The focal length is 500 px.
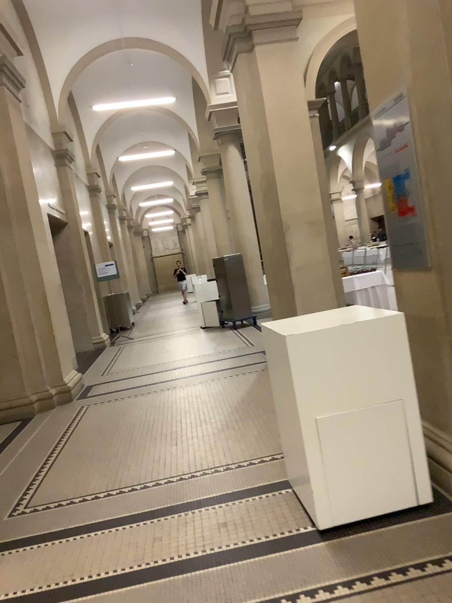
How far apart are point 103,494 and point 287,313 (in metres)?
1.70

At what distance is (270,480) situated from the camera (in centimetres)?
309

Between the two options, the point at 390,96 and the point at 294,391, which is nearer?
the point at 294,391

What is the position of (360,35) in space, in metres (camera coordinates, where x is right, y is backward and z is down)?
(0.71, -2.68, -1.41)

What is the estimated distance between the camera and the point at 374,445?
2465mm

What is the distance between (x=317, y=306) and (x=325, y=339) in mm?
785

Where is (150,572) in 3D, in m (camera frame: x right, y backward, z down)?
(-0.36, -2.37, 1.29)

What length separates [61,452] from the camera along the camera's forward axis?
4309 millimetres

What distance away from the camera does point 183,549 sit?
8.27 feet

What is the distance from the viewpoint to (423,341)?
9.11 ft

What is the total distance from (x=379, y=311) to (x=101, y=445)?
283cm

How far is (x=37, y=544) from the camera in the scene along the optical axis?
2.83 m

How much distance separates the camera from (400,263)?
9.01ft

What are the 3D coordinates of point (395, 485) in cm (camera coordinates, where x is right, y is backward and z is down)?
(84, -249, 92)

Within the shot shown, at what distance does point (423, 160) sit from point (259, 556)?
2054 mm

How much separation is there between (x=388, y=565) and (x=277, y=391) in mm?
956

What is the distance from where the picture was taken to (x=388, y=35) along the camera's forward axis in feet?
8.26

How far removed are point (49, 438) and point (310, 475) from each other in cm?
317

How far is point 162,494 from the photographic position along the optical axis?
10.4 ft
